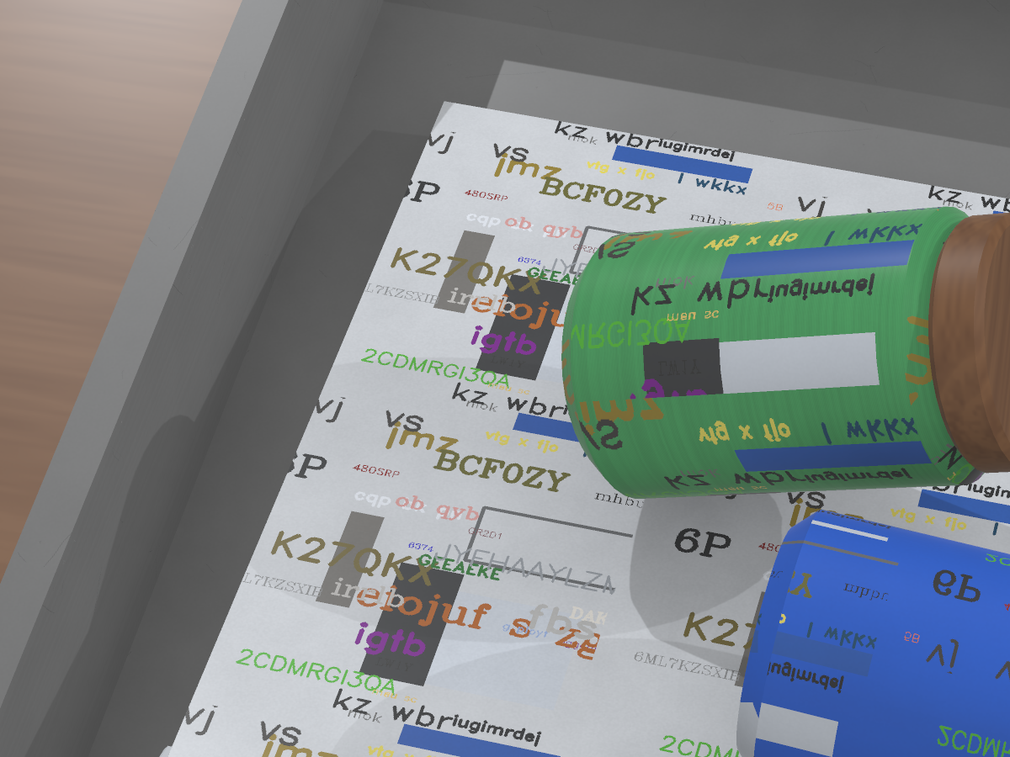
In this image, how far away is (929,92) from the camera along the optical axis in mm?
1098

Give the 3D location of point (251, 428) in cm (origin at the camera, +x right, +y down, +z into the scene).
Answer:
(-7.5, 1.5, 106.4)

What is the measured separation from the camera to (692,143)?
1099 millimetres

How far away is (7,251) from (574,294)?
233 millimetres

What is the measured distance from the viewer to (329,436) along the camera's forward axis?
3.307 ft

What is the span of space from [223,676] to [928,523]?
7.74 inches

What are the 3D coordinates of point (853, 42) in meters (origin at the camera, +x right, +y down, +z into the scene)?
(0.107, -0.104, 1.112)

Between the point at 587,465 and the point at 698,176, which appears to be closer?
the point at 587,465

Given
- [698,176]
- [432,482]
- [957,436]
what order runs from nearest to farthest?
1. [957,436]
2. [432,482]
3. [698,176]

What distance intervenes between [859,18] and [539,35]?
0.328 feet

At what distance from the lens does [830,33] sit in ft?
3.656

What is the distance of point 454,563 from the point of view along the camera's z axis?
0.975m

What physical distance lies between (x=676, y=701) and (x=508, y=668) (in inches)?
1.78

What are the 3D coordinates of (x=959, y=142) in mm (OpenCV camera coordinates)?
(137, -71, 1087)

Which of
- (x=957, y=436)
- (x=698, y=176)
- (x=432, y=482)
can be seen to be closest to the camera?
(x=957, y=436)

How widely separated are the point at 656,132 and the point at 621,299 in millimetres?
168

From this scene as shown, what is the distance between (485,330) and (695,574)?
0.109 meters

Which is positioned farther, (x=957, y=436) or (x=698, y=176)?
(x=698, y=176)

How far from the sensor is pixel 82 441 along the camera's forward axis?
98.4 centimetres

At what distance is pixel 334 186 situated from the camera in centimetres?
110.7

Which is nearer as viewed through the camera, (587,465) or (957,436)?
(957,436)

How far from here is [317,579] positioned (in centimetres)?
97.2

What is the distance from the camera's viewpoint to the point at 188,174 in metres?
1.026
